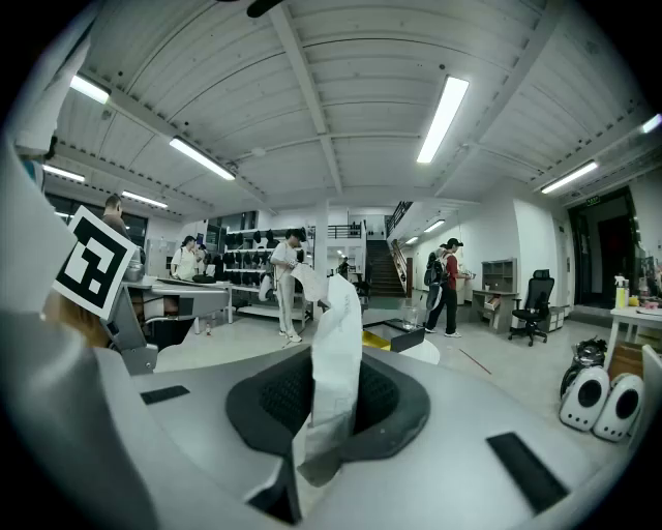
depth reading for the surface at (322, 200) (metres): 3.23
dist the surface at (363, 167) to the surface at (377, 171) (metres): 0.28
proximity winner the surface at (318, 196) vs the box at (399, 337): box at (399, 337)
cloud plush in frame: no
